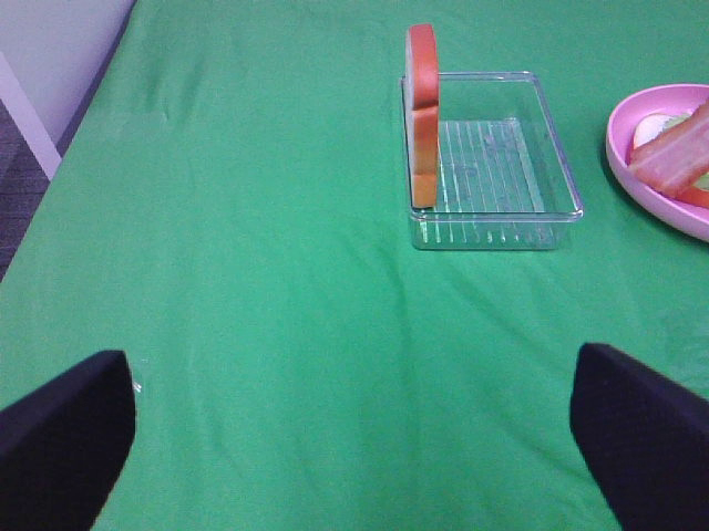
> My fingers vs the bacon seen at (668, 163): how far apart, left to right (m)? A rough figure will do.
I'd say 0.27 metres right.
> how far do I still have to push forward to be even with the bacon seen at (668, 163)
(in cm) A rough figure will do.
35 centimetres.
